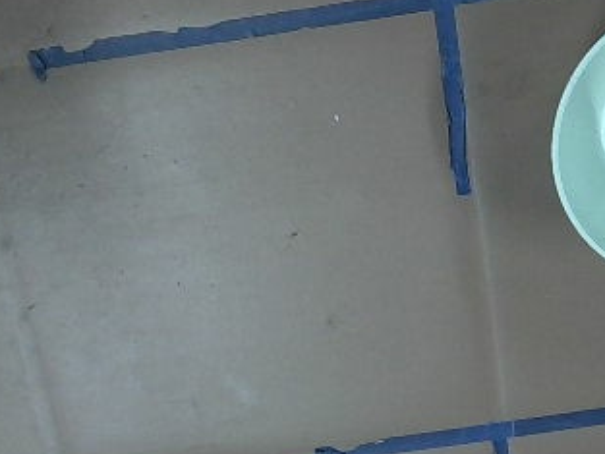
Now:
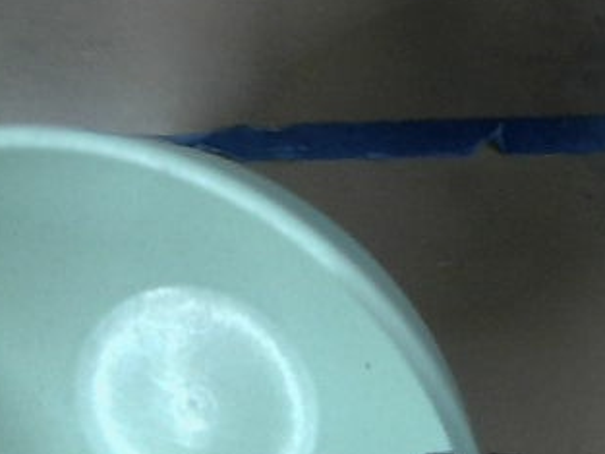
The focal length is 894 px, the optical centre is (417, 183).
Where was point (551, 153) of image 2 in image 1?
out of view
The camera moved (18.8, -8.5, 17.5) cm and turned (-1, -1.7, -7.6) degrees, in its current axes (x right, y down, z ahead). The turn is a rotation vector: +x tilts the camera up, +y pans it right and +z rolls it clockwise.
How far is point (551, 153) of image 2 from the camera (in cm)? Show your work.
In image 1: out of view, so can't triangulate
Estimated depth ≈ 25.6 cm
